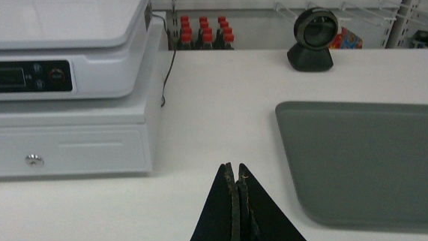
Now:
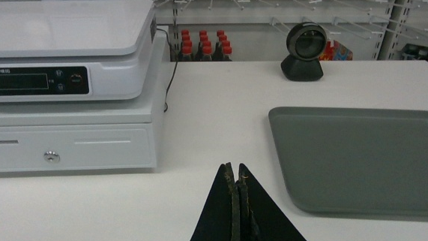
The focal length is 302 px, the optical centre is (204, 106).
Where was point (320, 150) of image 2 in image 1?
[333, 150]
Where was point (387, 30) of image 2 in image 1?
[397, 15]
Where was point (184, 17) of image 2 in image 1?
[183, 2]
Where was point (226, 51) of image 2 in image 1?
[228, 38]
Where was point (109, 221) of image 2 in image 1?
[98, 235]
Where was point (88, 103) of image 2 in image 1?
[73, 102]
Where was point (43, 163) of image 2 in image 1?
[24, 167]
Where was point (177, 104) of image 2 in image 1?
[175, 98]
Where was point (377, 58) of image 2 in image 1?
[386, 45]
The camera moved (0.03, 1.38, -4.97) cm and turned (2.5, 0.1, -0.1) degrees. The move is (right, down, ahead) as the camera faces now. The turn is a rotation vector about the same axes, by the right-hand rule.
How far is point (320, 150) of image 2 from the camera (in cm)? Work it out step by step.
In image 1: (333, 150)
Lens distortion: small
With the camera's turn undone = (333, 150) rotated by (-2.5, -0.1, 0.1) degrees = (333, 164)
Parallax in y = 164 - 150 = 14 px
Pixels from centre = 164 - 106 = 58 px
Depth = (focal length * move down - pixels from centre * move ahead) / parallax = (302 * 1.38 - 58 * (-4.97)) / 14 = (416.76 - (-288.26)) / 14 = 705.02 / 14 = 50.4 cm
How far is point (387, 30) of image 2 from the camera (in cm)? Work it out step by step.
In image 1: (397, 15)
Lens distortion: small
With the camera's turn undone = (397, 15) rotated by (-2.5, -0.1, 0.1) degrees = (394, 30)
Parallax in x = 394 - 387 = 7 px, too small to triangulate
Depth ≈ 127.4 cm
